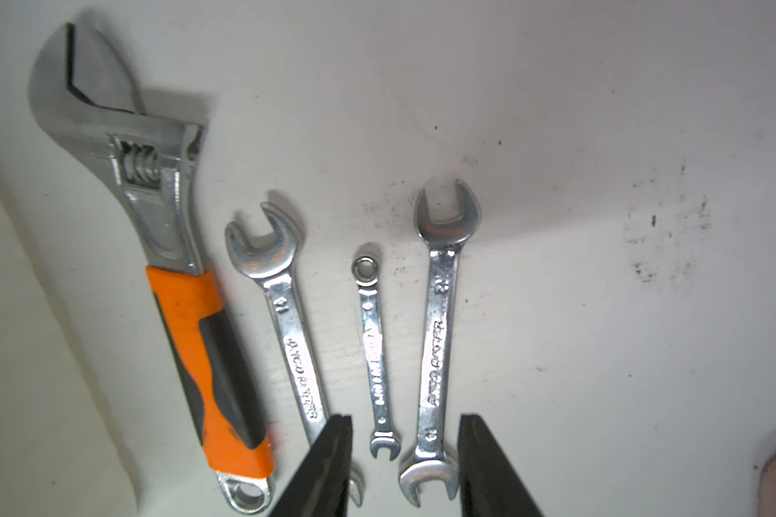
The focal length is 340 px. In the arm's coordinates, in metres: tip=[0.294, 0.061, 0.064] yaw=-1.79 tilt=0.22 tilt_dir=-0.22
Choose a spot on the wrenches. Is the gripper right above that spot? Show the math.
Wrenches: pixel (438, 326)
Going straight down, the gripper lands at: (398, 329)
Error right in the picture: about 0.017 m
Error up in the picture: about 0.002 m
Picture right, in the arm's axes = (cos(yaw), sin(yaw)) = (cos(-1.79), sin(-1.79)) = (-0.217, -0.976)
Picture up, in the arm's axes = (-sin(yaw), cos(yaw)) = (0.976, -0.217)
Move = error right * picture right + error up * picture up = 0.017 * (-0.217, -0.976) + 0.002 * (0.976, -0.217) = (-0.002, -0.017) m
New position = tip + move = (0.294, 0.061) + (-0.002, -0.017) = (0.292, 0.044) m
Length of the move = sqrt((-0.002)^2 + (-0.017)^2) = 0.017 m
Lined up (within 0.02 m)? 0.017 < 0.02, so yes
